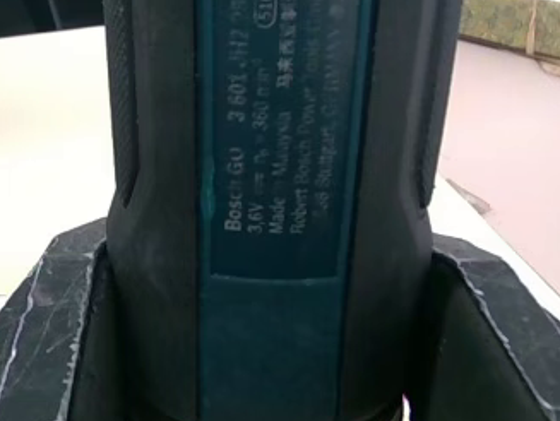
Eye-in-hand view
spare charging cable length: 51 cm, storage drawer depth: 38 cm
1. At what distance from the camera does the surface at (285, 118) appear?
6.1 cm
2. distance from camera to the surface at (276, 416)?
7.4 cm
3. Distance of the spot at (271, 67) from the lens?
5.9 cm
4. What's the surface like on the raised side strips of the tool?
The side strips have a fine textured grip pattern.
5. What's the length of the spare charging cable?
The spare charging cable is 51 cm long.
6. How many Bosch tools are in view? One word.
One
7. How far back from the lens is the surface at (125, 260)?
7.1 cm
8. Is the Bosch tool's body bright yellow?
No, it's black and teal.
